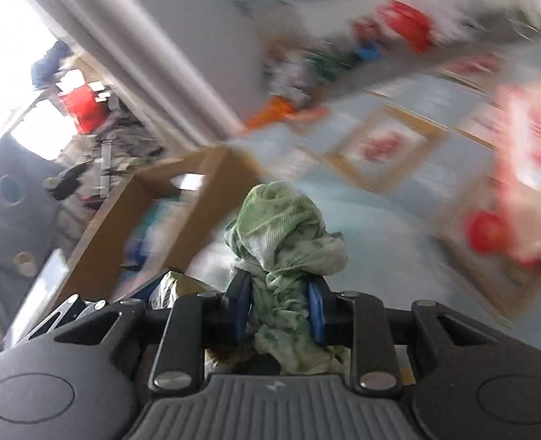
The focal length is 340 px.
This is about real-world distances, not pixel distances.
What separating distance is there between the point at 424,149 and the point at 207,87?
1441 millimetres

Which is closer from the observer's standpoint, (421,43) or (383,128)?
(383,128)

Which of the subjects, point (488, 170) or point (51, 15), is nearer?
point (488, 170)

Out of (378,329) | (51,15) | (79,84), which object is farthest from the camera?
(79,84)

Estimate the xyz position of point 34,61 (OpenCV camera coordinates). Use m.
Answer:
(-1.677, -1.080, 1.867)

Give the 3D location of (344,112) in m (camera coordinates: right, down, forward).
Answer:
(0.121, -0.175, 0.545)

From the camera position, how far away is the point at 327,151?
506 millimetres

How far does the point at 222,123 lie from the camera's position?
5.934ft

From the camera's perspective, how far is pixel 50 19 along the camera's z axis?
4.167 feet

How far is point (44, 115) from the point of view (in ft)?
7.350

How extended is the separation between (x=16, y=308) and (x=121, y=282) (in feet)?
7.080

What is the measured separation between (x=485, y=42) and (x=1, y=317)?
10.730 ft

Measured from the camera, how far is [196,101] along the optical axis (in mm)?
1732

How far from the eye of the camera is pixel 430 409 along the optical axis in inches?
1.92

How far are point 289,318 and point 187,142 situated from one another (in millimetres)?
1901

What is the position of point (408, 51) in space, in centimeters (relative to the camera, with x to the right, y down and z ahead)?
(66.6, -80.0, 144.9)

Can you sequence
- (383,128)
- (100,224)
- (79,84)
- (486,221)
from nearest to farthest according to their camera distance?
1. (486,221)
2. (383,128)
3. (100,224)
4. (79,84)

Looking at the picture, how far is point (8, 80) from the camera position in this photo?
2031 mm

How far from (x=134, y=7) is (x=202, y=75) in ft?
1.597

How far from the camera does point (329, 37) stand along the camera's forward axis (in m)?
1.719

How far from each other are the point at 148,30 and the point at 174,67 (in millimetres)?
241

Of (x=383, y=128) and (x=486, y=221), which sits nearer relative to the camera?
(x=486, y=221)

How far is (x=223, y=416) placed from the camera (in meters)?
0.050
